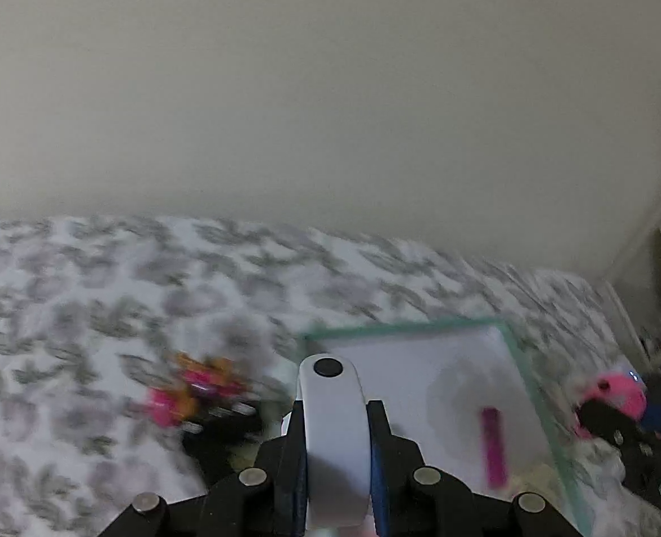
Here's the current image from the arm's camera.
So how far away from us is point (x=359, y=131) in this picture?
39.5cm
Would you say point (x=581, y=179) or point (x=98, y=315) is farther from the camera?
point (x=581, y=179)
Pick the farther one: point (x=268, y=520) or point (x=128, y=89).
point (x=128, y=89)
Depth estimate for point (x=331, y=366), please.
11.0cm
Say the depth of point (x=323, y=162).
41.9cm
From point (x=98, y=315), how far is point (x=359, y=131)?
35.9cm
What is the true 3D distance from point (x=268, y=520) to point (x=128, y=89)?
46.8cm
